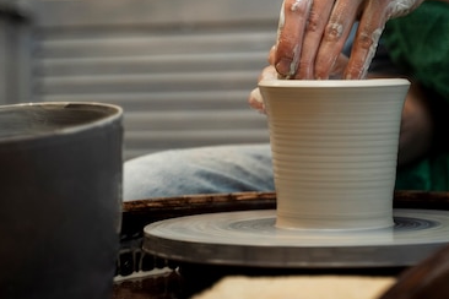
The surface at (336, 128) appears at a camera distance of 1.26 meters.
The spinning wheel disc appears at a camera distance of 1.13 meters.
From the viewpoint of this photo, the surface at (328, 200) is 1.28 meters away.
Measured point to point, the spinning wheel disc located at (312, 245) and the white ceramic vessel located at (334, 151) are 0.16 meters apart.
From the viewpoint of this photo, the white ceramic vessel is 1.27 meters away.
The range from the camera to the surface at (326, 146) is 1.27 meters.
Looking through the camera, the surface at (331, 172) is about 1.28 meters away.
